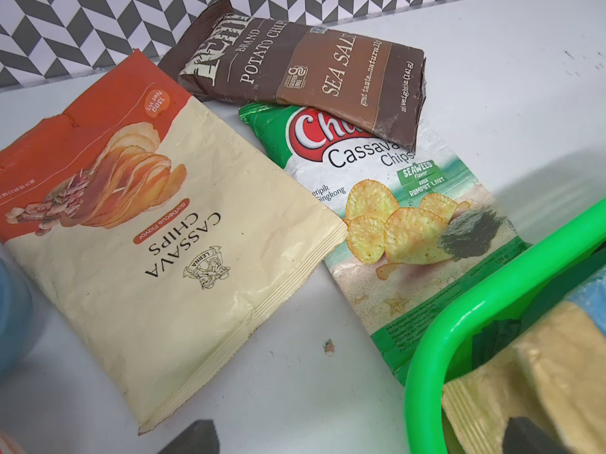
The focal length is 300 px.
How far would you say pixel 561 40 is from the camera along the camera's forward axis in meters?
0.411

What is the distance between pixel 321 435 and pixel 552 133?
14.92 inches

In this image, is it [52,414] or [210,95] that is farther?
[210,95]

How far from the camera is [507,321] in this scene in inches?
6.80

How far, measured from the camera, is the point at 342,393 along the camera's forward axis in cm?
21.3

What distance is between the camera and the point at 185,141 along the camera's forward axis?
0.280 metres

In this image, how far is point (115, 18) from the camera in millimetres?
378

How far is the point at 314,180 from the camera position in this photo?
0.270m

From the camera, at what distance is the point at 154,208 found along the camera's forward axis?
253 mm

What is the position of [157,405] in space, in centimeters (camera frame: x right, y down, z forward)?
(-8.9, 10.5, 19.4)

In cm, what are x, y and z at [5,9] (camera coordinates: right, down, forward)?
(-28.0, -19.3, 35.2)

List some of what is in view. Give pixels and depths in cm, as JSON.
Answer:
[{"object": "brown SEA SALT bag", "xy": [309, 68], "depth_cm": 31.8}, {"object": "orange-cream cassava bag", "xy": [149, 226], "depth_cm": 24.6}, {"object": "green-white bag", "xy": [392, 208], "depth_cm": 26.7}]

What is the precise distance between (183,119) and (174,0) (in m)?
0.178

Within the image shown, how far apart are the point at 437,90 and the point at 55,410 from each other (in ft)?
1.485

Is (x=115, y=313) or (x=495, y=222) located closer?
(x=115, y=313)

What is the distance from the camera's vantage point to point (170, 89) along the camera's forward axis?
11.86 inches

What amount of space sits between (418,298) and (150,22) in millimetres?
406

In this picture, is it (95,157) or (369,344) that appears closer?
(369,344)
